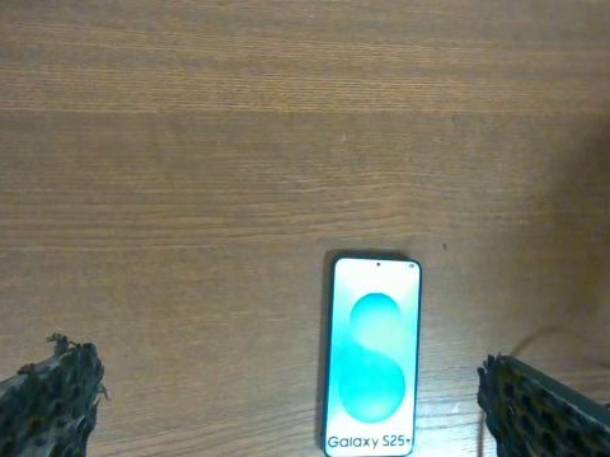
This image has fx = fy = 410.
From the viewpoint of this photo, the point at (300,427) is 32.3 centimetres away.
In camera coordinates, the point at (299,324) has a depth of 32.9 centimetres.
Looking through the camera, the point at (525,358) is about 37.0 centimetres away.
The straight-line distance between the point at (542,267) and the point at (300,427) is 25.8 centimetres.
